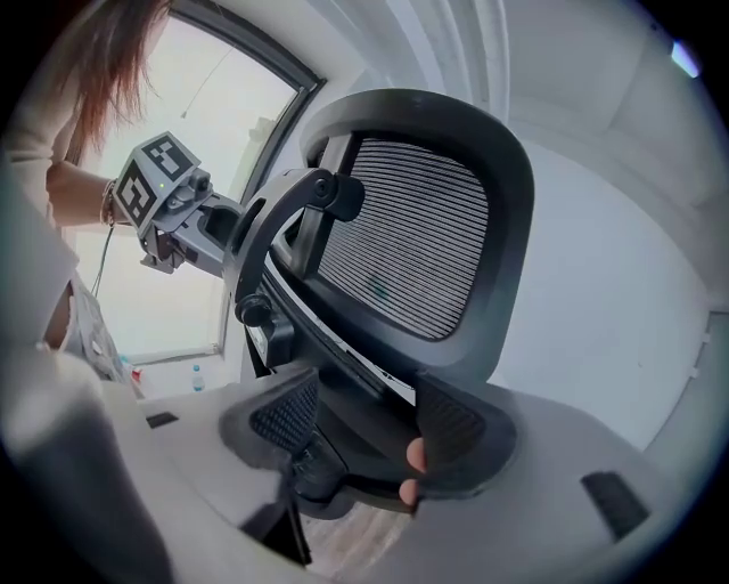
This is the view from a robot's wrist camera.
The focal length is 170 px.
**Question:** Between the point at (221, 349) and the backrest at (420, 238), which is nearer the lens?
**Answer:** backrest at (420, 238)

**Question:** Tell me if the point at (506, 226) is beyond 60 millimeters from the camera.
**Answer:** Yes

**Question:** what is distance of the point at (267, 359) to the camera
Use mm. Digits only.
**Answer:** 107

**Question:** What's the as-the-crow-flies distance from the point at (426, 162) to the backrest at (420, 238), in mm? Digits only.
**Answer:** 55

